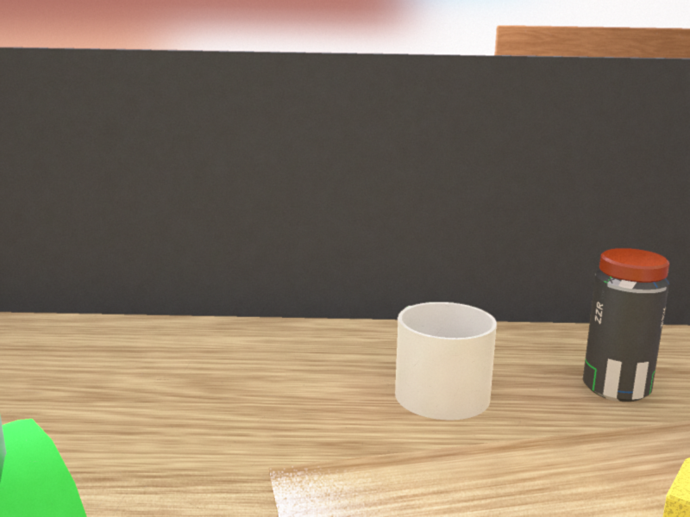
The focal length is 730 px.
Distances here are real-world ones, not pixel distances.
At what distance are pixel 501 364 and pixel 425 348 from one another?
0.15m

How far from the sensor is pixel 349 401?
2.186 ft

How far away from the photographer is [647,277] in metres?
0.63

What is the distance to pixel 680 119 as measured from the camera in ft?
2.75

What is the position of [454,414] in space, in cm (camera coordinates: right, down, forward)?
(9.5, 13.6, 63.7)

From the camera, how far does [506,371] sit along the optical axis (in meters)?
0.73

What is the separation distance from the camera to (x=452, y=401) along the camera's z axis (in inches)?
24.92

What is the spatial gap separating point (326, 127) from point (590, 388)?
404 mm

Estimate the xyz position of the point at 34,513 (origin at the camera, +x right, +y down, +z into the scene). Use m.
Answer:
(-0.101, 0.083, 0.239)

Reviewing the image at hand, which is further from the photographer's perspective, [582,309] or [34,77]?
[582,309]

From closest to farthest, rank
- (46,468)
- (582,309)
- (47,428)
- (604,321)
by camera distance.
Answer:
(46,468)
(47,428)
(604,321)
(582,309)

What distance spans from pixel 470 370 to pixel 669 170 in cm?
40.7

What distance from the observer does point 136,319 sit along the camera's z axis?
2.772ft

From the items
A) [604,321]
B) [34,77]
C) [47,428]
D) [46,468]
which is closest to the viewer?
[46,468]

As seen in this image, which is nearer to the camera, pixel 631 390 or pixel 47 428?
pixel 47 428

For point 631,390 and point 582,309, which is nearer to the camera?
point 631,390

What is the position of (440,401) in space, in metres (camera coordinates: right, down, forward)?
(0.082, 0.123, 0.634)

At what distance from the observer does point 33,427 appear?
0.27 metres

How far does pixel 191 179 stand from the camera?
86.6cm

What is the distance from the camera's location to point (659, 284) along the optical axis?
64.0cm

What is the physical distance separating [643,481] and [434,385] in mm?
178

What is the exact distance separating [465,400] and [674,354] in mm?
282

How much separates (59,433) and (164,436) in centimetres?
8.7
